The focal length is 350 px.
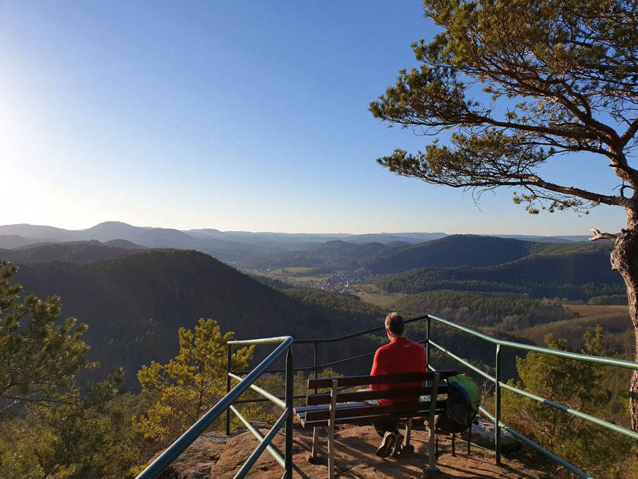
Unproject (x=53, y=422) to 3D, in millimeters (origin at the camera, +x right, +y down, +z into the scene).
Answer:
(-7191, 4960, 9539)

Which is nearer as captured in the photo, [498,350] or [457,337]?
[498,350]

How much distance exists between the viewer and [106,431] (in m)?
10.9

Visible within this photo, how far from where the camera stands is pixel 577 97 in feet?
16.3

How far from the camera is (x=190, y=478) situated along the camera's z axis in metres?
3.02

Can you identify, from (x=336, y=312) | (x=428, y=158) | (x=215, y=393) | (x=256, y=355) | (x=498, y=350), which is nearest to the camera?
(x=498, y=350)

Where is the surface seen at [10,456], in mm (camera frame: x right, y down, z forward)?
(-6317, 4430, 7195)

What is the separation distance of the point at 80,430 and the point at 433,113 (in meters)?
12.4

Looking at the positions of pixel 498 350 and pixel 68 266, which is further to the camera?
pixel 68 266

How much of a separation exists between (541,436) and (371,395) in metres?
7.00

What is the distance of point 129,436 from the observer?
1341 centimetres

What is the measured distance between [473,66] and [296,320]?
54023 millimetres

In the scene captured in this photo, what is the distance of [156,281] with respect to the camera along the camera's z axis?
59.2 metres

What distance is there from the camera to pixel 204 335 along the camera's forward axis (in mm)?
9172

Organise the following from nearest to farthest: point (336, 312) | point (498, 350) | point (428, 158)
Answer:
1. point (498, 350)
2. point (428, 158)
3. point (336, 312)

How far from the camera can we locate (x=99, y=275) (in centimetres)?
5553

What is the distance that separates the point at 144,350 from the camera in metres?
46.3

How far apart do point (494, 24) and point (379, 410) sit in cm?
489

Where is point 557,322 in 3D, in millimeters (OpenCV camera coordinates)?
(42212, 14694, 62125)

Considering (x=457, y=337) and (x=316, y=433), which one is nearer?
(x=316, y=433)

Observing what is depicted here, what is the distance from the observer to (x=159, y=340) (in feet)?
158

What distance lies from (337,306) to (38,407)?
57655mm

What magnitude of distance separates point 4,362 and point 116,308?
51892 millimetres
